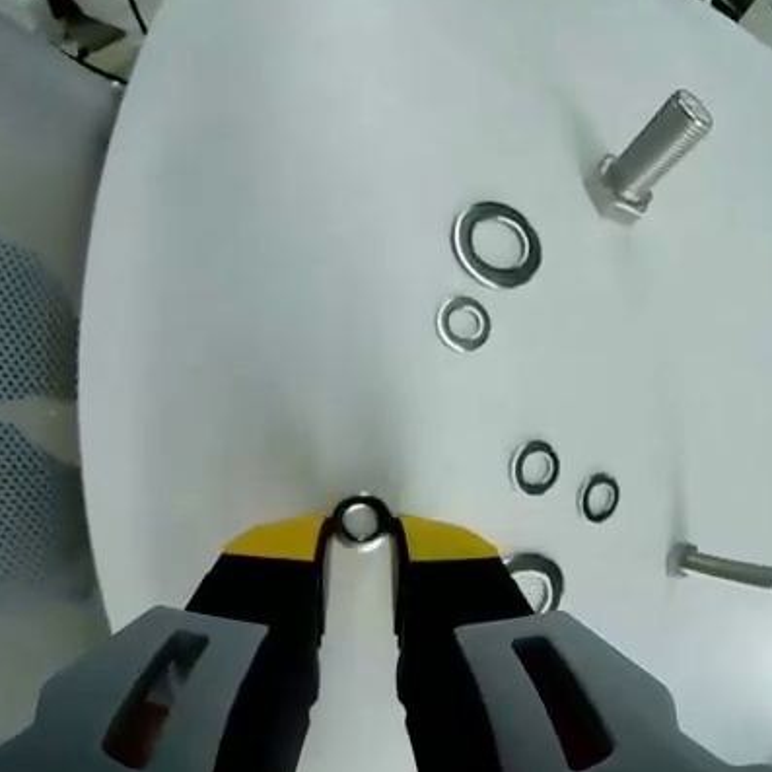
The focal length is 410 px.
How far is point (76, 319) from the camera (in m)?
0.148
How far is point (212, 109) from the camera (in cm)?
15.9
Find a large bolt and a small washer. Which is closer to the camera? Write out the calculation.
Large bolt: pixel (652, 152), depth: about 10.9 cm
Small washer: pixel (463, 323), depth: about 13.4 cm
Depths: 10.9 < 13.4
Closer to the camera: large bolt
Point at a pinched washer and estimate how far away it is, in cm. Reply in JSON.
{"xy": [362, 520], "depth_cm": 11.8}
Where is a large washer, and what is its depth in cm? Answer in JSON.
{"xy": [498, 242], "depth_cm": 14.1}
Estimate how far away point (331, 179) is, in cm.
14.8
